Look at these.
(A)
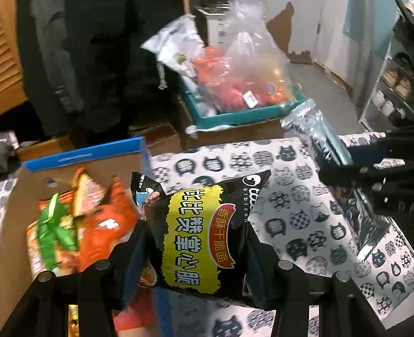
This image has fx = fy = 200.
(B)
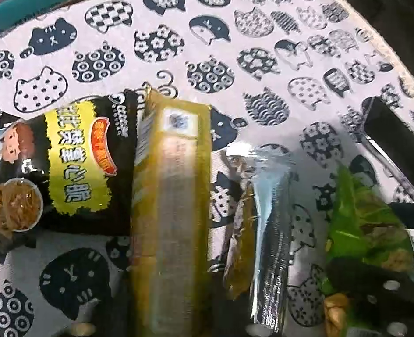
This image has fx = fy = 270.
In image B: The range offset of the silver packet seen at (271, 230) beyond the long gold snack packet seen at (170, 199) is 2 cm.
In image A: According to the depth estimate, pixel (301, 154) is 39 cm from the camera.
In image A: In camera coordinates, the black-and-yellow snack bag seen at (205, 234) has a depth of 10 cm.
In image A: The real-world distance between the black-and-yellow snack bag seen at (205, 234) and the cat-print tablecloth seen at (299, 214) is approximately 29 cm.
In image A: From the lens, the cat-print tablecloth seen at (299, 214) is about 32 cm away.
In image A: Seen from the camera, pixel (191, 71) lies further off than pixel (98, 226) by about 32 cm.
